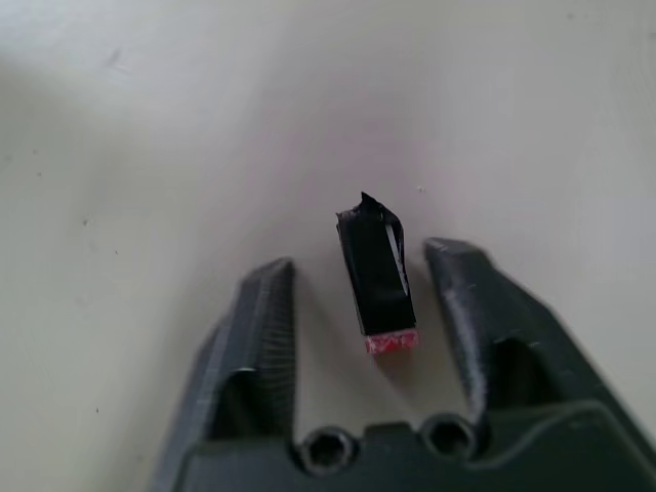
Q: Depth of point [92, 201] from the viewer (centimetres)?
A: It's roughly 11.1 centimetres from the lens.
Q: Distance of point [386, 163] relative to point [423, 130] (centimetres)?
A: Approximately 1.5 centimetres.
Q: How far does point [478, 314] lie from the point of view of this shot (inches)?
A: Somewhere near 2.9 inches.
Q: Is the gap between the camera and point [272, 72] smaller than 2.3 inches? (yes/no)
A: no
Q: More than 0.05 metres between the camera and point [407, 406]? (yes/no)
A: yes
